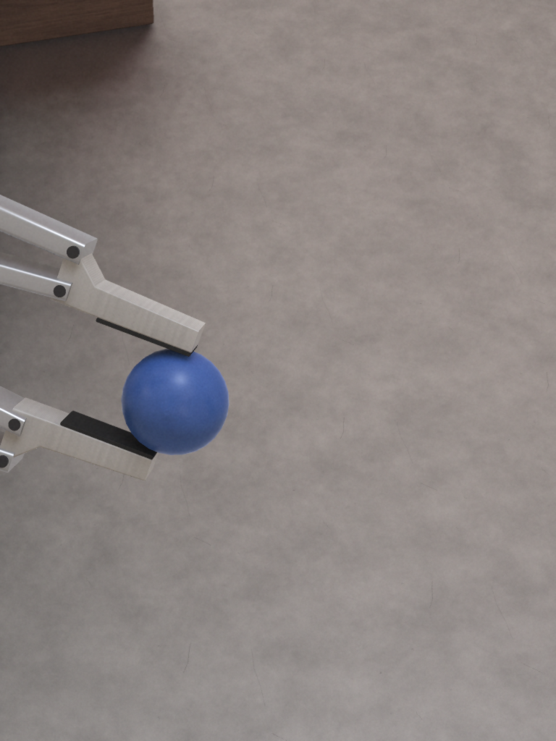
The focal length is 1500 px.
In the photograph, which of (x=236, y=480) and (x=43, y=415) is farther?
(x=236, y=480)

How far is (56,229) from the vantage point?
53.8 cm

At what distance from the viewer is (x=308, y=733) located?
1468mm

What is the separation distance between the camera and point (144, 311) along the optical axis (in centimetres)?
54.0

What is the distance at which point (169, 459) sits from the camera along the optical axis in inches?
68.94

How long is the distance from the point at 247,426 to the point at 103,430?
123.9 centimetres

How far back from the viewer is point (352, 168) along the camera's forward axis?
2.212m

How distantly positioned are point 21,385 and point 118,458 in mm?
1320

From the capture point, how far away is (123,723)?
147.4 cm

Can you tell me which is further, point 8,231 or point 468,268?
point 468,268

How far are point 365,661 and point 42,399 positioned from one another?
545mm

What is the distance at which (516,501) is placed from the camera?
1708mm

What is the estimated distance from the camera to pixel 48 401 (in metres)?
1.824

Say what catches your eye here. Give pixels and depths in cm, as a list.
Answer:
- ball (174, 401): 53.5 cm

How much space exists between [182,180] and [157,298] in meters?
0.277

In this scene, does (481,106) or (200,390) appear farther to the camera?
(481,106)

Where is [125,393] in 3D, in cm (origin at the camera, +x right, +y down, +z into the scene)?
(-5.6, 0.8, 54.6)

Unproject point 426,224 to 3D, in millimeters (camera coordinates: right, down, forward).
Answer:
(209, -206, 2109)
